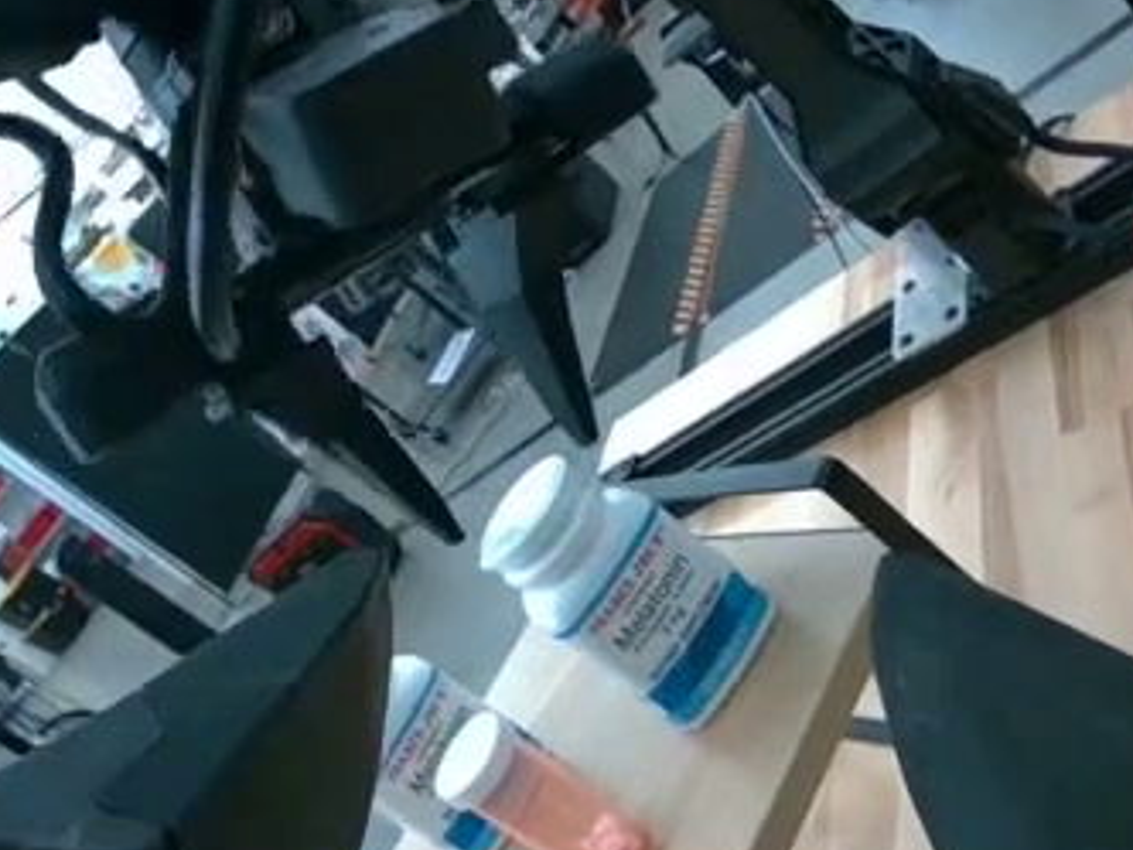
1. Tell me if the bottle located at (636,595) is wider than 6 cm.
No.
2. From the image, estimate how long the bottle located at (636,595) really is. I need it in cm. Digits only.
9.0
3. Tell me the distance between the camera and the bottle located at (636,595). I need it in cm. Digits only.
32.6
